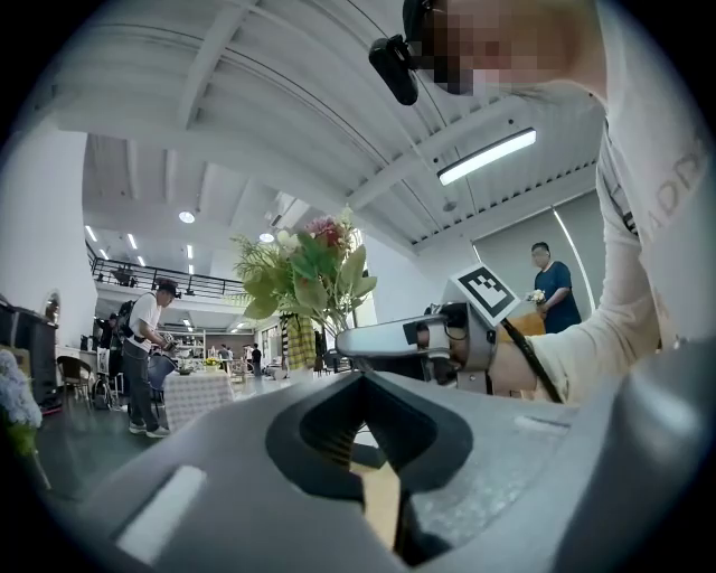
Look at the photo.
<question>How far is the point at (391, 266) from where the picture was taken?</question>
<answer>The distance between the lens and the point at (391, 266) is 12.9 feet.</answer>
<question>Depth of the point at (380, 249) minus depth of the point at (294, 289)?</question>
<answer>Taking the point at (294, 289) as the reference, the point at (380, 249) is farther away by 13.2 feet.</answer>
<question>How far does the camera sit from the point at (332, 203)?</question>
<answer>The point at (332, 203) has a depth from the camera of 5.8 feet.</answer>
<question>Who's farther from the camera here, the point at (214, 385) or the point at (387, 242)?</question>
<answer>As for the point at (214, 385) and the point at (387, 242), the farther away is the point at (387, 242).</answer>
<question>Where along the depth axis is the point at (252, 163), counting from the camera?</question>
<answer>The distance between the camera and the point at (252, 163) comes out to 3.7 feet.</answer>
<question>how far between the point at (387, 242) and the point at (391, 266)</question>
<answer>Measured in 3D, the distance from the point at (387, 242) to the point at (391, 266) is 4.1 feet.</answer>
